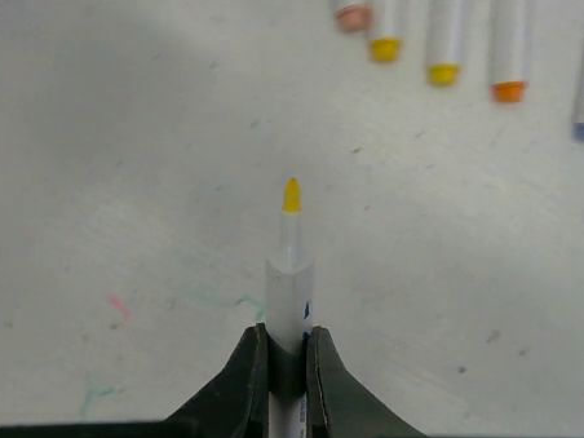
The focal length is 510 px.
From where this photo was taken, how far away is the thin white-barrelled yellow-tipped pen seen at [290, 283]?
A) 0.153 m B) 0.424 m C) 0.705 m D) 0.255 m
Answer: A) 0.153 m
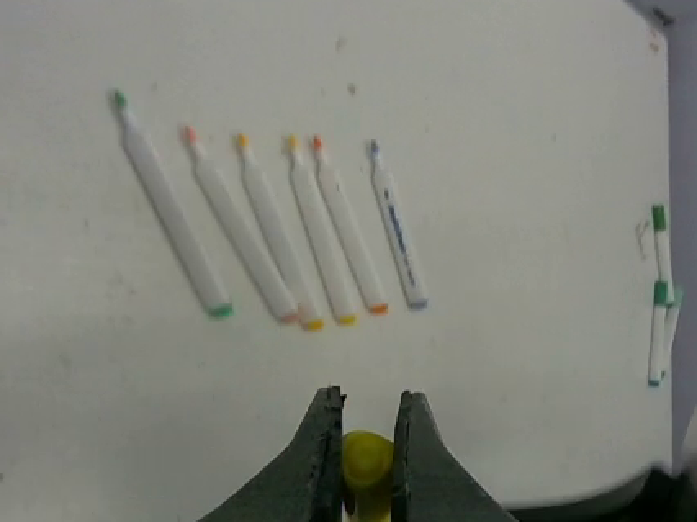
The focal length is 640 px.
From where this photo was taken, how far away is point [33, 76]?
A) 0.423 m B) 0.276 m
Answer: B) 0.276 m
